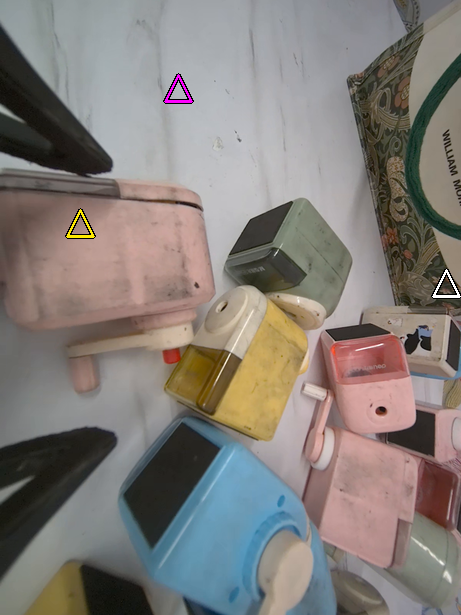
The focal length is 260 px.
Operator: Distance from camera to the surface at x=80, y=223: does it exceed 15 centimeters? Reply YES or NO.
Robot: NO
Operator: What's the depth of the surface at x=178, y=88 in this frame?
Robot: about 18.4 centimeters
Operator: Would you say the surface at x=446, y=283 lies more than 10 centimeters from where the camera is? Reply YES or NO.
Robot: YES
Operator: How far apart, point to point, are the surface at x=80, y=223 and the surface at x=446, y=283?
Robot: about 35.0 centimeters
